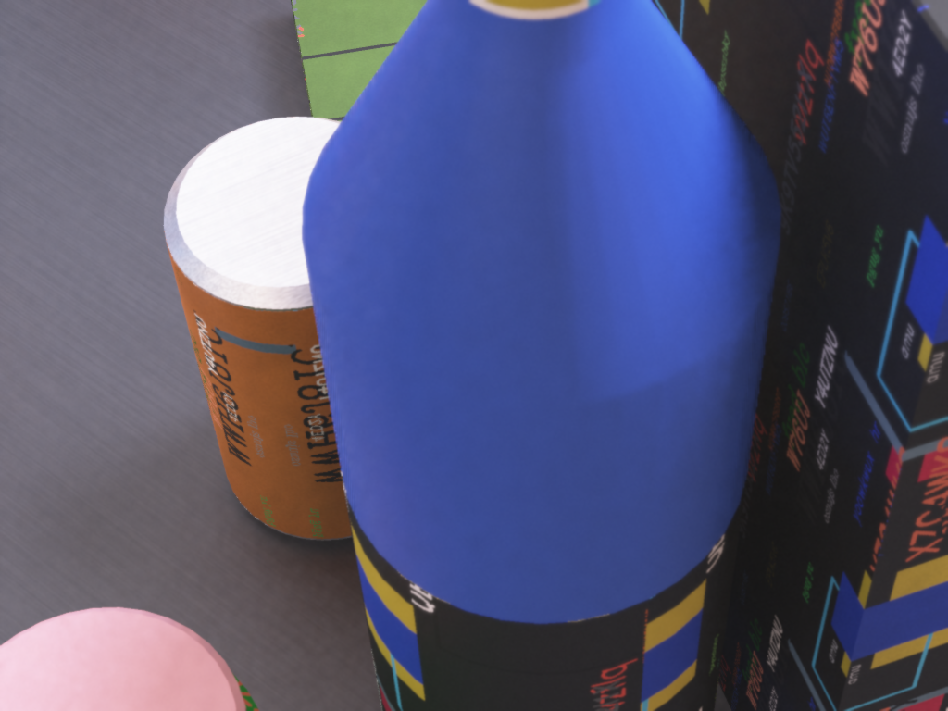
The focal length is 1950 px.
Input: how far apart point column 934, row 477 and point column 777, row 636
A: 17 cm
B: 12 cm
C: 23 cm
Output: B
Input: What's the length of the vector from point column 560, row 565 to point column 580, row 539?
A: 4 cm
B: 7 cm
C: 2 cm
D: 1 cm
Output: D
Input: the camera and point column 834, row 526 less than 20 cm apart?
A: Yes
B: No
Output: B
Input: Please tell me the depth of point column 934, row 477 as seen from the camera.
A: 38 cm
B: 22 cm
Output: A
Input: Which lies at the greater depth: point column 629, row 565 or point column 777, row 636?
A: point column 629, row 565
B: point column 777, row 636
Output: B
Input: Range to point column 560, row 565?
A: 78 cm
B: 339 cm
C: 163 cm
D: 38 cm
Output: D
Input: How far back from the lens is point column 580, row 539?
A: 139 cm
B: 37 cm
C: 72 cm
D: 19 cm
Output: B
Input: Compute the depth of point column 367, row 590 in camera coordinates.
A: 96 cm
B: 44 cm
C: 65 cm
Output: B
